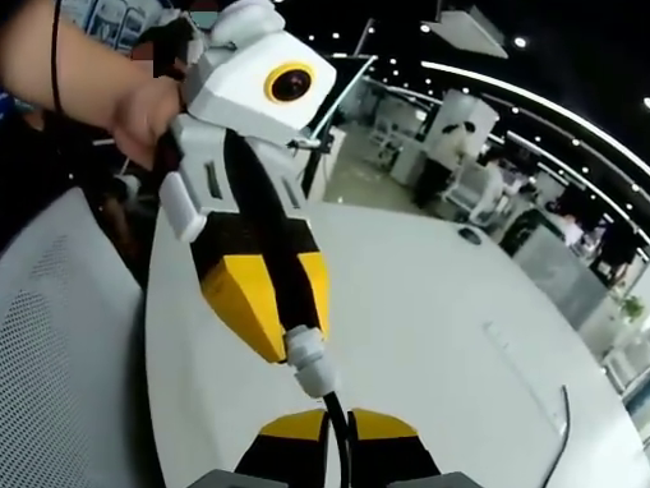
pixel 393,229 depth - 700 mm
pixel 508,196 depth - 2955 mm
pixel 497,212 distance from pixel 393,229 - 2762 mm
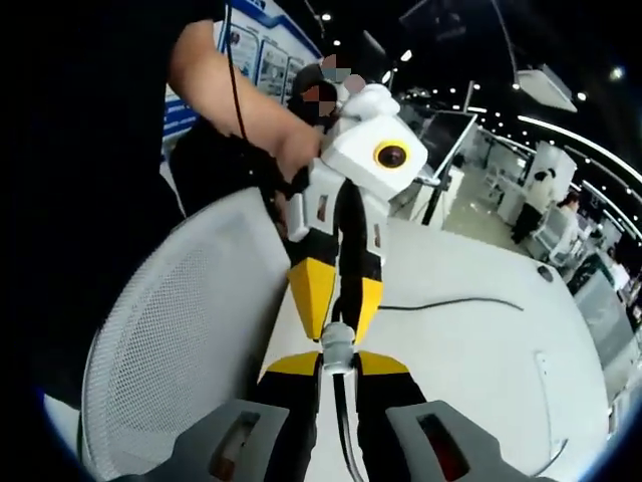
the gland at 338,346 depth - 109 mm
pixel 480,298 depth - 401 mm
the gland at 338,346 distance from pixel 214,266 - 216 mm
